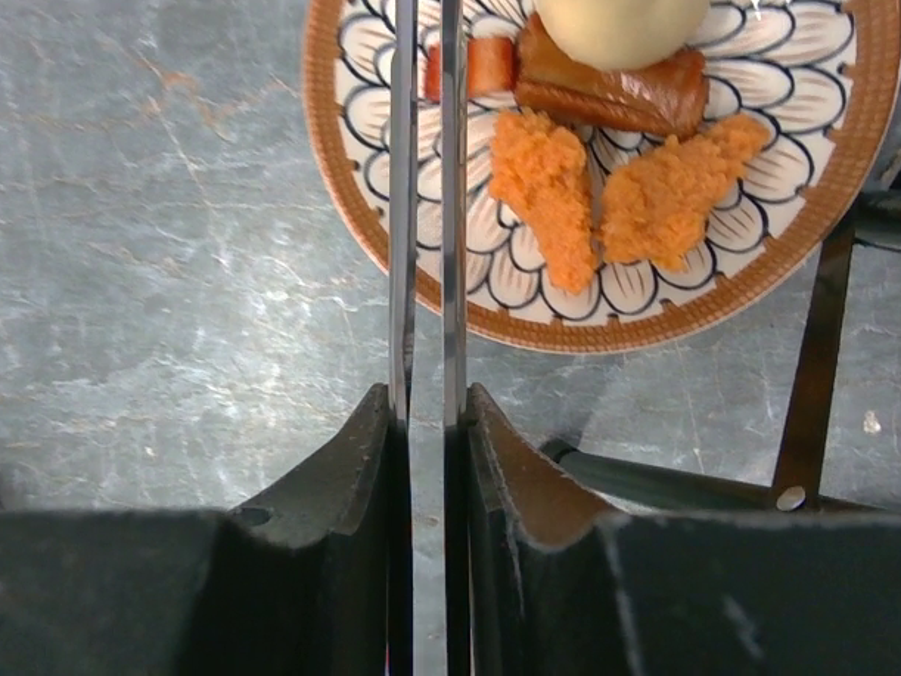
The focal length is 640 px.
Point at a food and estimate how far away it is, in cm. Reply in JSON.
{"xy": [649, 101], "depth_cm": 23.1}
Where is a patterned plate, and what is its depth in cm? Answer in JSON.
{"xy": [797, 37], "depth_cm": 22.8}
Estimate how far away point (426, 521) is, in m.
0.304
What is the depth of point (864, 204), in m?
0.217
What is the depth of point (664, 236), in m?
0.221
